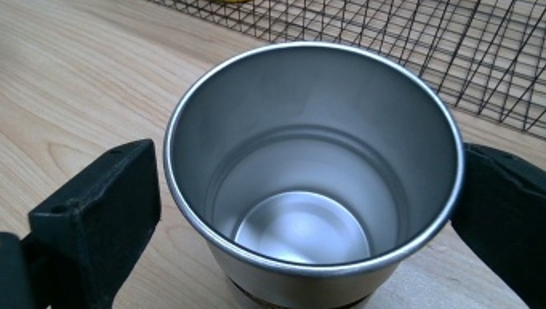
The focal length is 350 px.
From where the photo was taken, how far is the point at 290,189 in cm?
16.6

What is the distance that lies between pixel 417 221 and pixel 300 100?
0.193ft

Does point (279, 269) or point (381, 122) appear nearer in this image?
point (279, 269)

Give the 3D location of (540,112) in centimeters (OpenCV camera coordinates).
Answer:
(16.1, -2.5, 20.6)

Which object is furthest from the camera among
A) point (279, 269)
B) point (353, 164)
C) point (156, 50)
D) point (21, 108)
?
point (156, 50)

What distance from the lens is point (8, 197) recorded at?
184mm

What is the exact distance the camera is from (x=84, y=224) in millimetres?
60

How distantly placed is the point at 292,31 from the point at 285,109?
0.494 ft

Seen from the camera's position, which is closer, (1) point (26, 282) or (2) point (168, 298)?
(1) point (26, 282)

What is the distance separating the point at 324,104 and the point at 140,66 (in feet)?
0.549

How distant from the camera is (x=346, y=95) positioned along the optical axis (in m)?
0.125

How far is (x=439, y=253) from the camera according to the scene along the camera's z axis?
0.158 meters

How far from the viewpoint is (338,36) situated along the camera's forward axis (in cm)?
25.3

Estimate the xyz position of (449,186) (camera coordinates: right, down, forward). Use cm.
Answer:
(4.0, 0.7, 7.9)

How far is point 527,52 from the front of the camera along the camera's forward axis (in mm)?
239

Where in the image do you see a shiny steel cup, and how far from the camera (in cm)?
[313, 194], 16.5 cm

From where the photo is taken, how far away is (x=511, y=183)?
0.069 m

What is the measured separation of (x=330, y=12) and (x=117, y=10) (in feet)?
0.588
